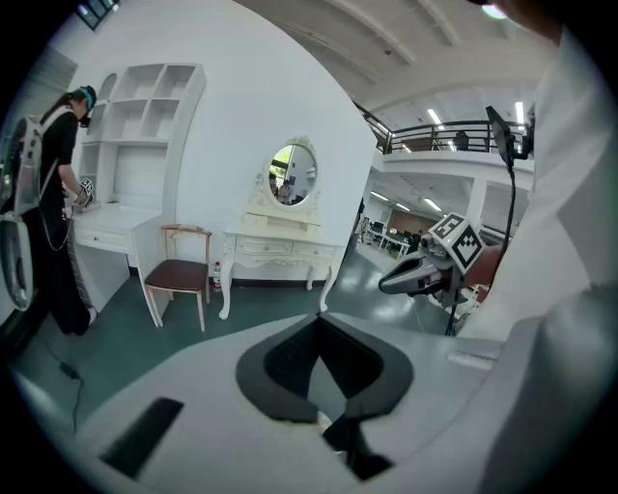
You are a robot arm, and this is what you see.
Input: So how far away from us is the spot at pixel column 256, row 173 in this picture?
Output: That's 3.6ft.
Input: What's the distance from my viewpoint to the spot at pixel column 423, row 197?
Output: It's 14.3ft away.
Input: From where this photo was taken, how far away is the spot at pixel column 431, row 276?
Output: Maybe 0.7ft.
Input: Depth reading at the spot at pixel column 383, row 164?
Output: Estimated at 12.1ft.
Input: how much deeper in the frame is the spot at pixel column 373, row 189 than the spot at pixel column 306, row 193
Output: The spot at pixel column 373, row 189 is 11.8ft farther back.
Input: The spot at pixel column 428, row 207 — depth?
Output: 16.1ft.
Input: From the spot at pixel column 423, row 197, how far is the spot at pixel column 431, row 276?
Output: 19.5ft or so.
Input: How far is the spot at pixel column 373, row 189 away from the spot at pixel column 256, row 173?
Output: Approximately 16.3ft.
